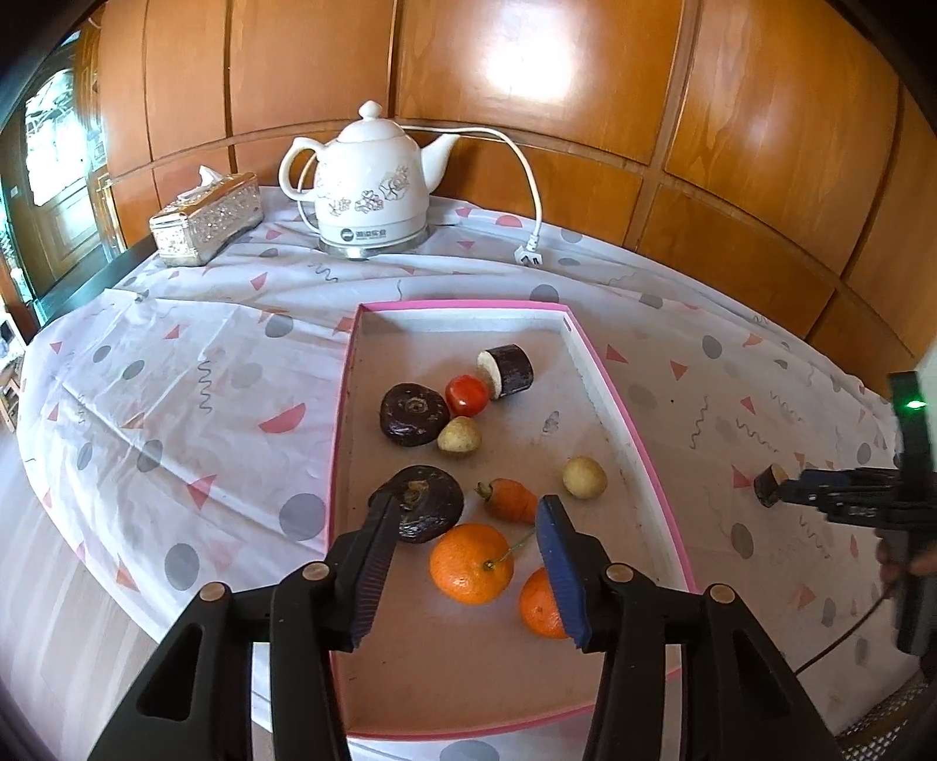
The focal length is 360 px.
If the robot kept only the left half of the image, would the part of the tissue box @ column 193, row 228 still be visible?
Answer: yes
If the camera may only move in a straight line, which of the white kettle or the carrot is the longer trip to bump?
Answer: the white kettle
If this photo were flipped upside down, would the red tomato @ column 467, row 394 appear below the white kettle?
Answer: no
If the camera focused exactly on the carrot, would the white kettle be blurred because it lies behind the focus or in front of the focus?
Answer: behind the focus
